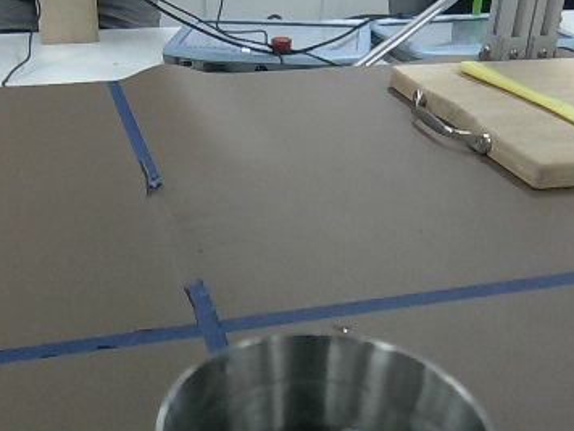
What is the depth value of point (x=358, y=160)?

Depth: 20.5 inches.

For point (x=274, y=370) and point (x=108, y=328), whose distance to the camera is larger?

Point (x=108, y=328), I'd say.

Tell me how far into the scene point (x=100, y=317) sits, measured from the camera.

Roughly 13.2 inches.

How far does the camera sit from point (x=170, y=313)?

13.4 inches or so.

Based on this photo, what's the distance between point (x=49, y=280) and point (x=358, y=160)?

9.4 inches

